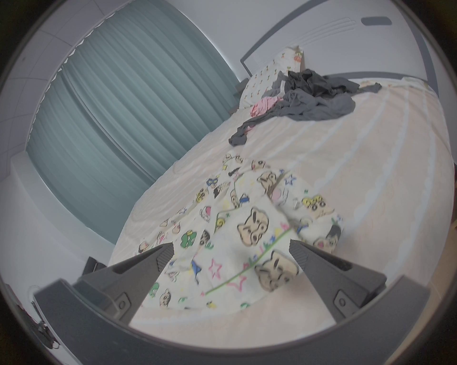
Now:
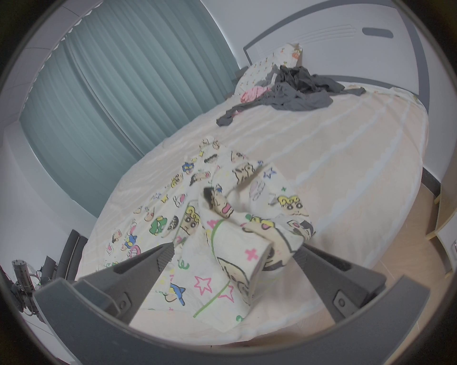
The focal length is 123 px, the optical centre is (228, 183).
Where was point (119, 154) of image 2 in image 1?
[130, 181]
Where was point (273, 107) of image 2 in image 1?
[290, 117]
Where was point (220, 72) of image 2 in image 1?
[221, 88]
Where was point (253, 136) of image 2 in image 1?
[281, 158]
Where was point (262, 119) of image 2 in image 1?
[284, 133]
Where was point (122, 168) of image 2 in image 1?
[134, 194]
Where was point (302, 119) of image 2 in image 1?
[333, 131]
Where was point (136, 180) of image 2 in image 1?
[149, 211]
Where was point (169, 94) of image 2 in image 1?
[174, 117]
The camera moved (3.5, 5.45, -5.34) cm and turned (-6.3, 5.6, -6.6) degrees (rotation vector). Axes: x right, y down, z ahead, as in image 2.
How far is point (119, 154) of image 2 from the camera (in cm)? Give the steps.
Match in image 1: (130, 181)
Lens distortion: too large to triangulate
Depth ≈ 127.1 cm
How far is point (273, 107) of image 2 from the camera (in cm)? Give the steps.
Match in image 1: (290, 117)
Lens distortion: too large to triangulate
Depth ≈ 42.9 cm
